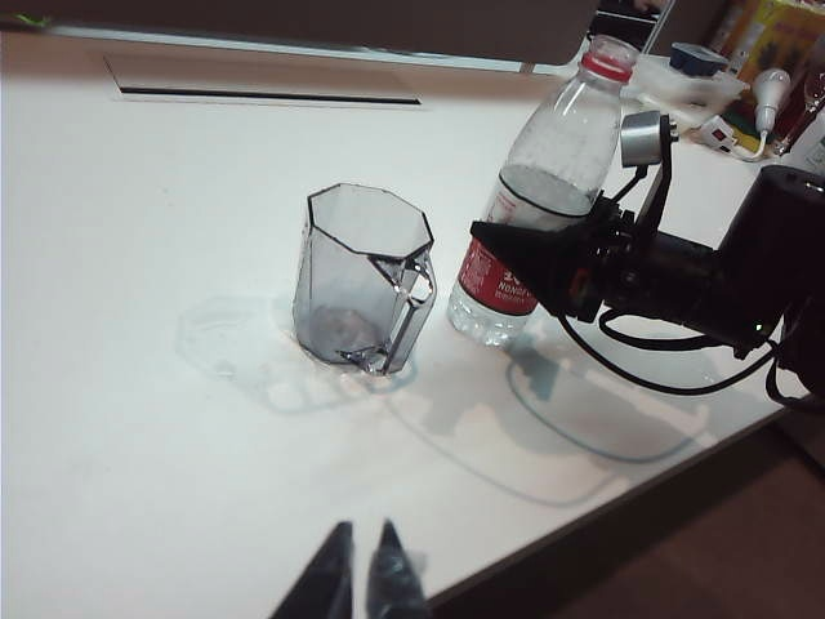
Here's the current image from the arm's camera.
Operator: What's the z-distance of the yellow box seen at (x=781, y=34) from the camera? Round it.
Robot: approx. 108 centimeters
